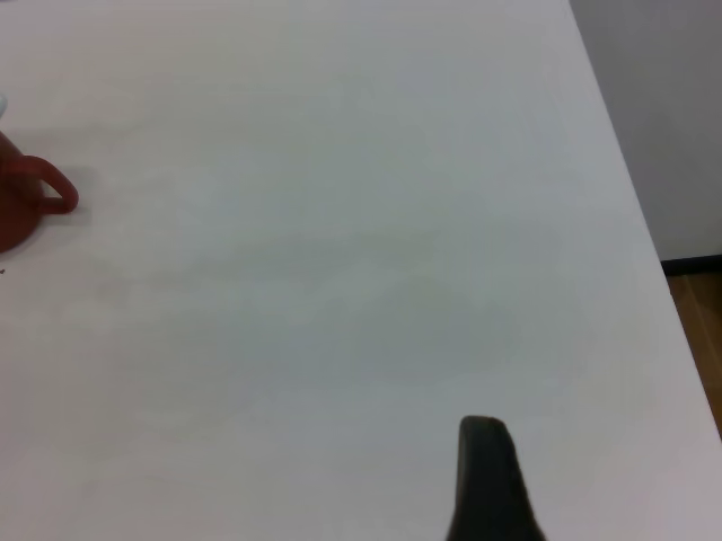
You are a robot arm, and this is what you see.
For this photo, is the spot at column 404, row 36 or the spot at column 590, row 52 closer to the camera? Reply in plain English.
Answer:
From the camera's viewpoint, the closer of the spot at column 404, row 36 and the spot at column 590, row 52 is the spot at column 404, row 36.
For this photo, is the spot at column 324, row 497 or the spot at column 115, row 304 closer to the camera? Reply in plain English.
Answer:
From the camera's viewpoint, the closer of the spot at column 324, row 497 and the spot at column 115, row 304 is the spot at column 324, row 497.
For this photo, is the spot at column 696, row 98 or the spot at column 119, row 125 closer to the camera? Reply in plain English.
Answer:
From the camera's viewpoint, the closer of the spot at column 696, row 98 and the spot at column 119, row 125 is the spot at column 119, row 125.
